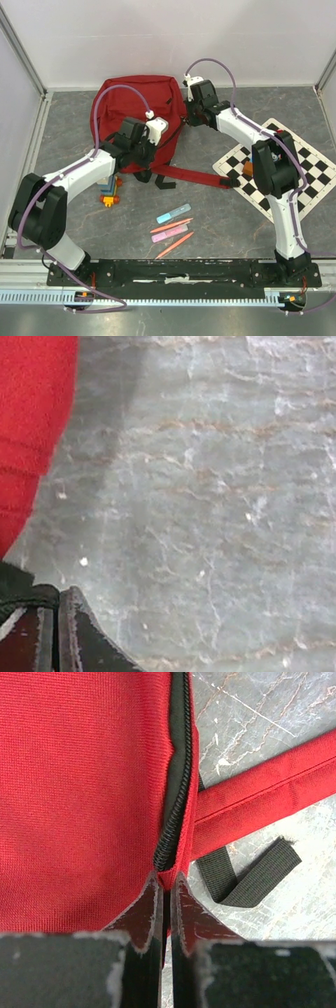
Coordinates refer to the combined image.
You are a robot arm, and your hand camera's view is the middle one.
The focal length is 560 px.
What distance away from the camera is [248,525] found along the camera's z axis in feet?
0.72

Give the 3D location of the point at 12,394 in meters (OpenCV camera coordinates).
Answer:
(-0.041, -0.029, 0.143)

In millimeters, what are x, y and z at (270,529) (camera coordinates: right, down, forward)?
(37, 10, 220)

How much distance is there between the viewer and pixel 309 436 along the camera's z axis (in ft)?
0.73

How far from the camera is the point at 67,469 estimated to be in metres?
0.21

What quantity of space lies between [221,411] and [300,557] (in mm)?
62

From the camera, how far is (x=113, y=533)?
21.2cm

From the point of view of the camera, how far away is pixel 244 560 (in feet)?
0.72

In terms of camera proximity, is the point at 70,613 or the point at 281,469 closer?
the point at 70,613

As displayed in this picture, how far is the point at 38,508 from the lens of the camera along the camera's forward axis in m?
0.21

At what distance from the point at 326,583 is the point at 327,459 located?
4.6 centimetres

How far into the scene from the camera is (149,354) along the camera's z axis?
213 millimetres

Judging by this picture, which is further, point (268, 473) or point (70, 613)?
point (268, 473)

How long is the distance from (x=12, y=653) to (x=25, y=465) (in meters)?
0.07

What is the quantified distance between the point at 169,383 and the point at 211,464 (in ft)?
0.11

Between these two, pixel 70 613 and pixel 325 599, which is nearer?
pixel 70 613

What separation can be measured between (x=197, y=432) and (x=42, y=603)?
0.11m

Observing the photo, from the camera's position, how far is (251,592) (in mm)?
219

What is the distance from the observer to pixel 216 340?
0.22 metres

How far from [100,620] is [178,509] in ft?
0.17

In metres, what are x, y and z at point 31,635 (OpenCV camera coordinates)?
(-0.026, 0.025, 0.103)
